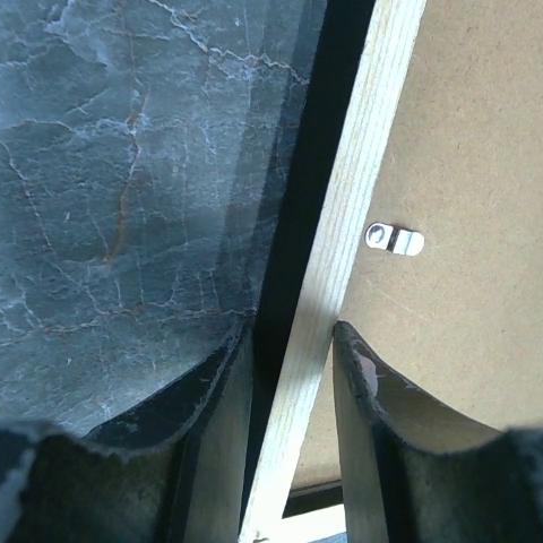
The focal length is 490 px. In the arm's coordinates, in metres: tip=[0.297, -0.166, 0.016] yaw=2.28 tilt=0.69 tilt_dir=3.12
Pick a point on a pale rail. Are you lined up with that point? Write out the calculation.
Pale rail: pixel (364, 170)
Where the gripper would land if lowered vertically: (290, 334)
Offset right in the picture ≈ 0.017 m
Offset up in the picture ≈ 0.050 m
Picture right, in the arm's axes = (cos(yaw), sin(yaw)) = (cos(2.28), sin(2.28)) = (-0.651, 0.759)
Picture up, in the arm's axes = (-sin(yaw), cos(yaw)) = (-0.759, -0.651)
Move = offset right × picture right + offset up × picture up = 0.017 × (-0.651, 0.759) + 0.050 × (-0.759, -0.651) = (-0.049, -0.020) m
Target = tip + move = (0.297, -0.166) + (-0.049, -0.020) = (0.248, -0.186) m
Distance to move = √((-0.049)² + (-0.020)²) = 0.053 m
Lined up (within 0.02 m)? 0.053 ≥ 0.02, so no
